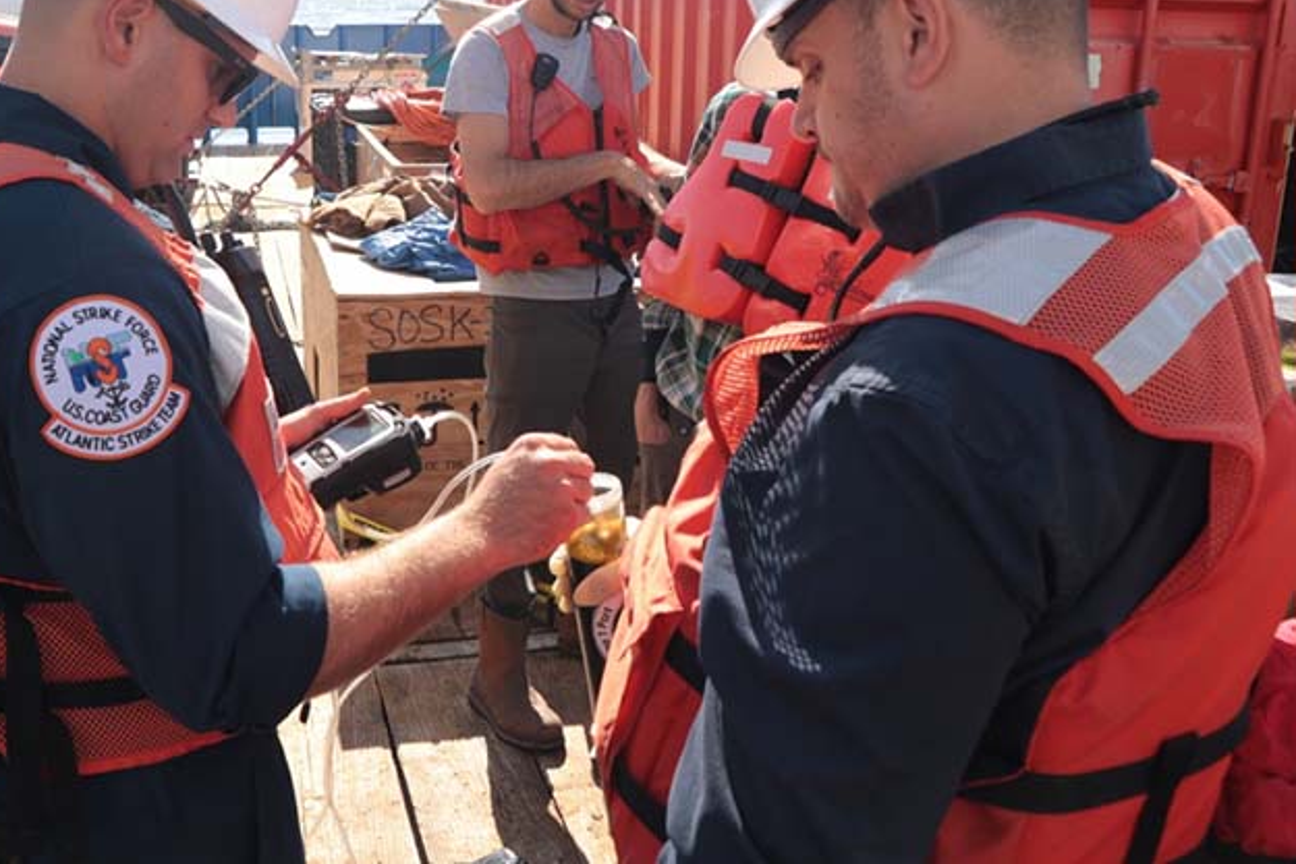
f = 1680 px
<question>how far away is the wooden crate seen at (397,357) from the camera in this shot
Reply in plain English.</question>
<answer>I'd say 3.4 m.</answer>
